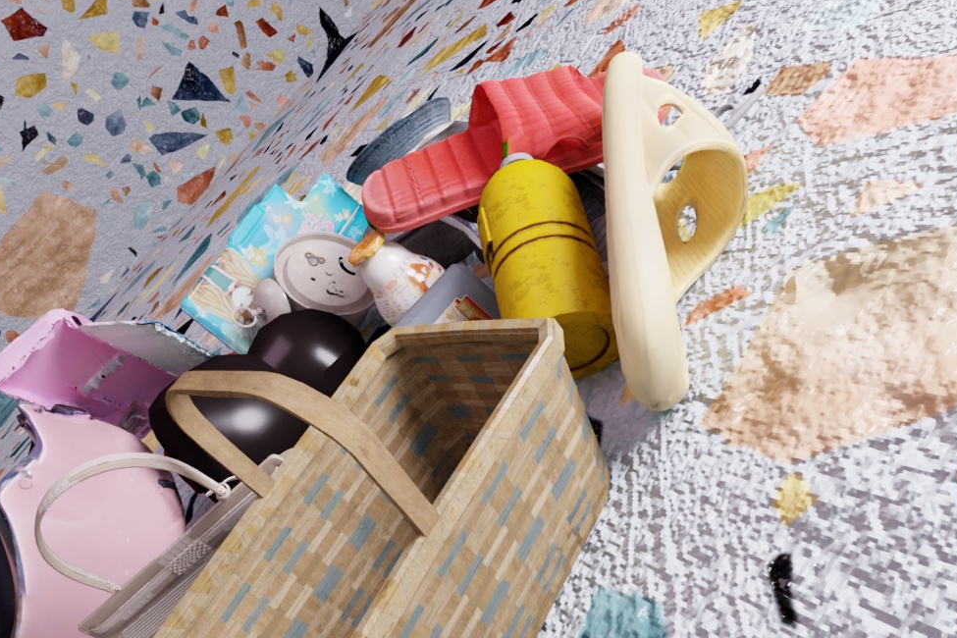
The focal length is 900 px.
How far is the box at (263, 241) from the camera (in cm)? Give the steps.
Opposite edges: (199, 324), (340, 185)
True size ≈ 20.3 cm
Apparent size = √((340 − 199)² + (324 − 185)²) = 198 px
Depth = focal length × true size ÷ apparent size = 900 × 20.3 ÷ 198 = 92.3 cm
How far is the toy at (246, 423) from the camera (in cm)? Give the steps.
Opposite edges: (166, 452), (362, 336)
True size ≈ 18.9 cm
Apparent size = √((362 − 166)² + (452 − 336)²) = 228 px
Depth = focal length × true size ÷ apparent size = 900 × 18.9 ÷ 228 = 74.6 cm
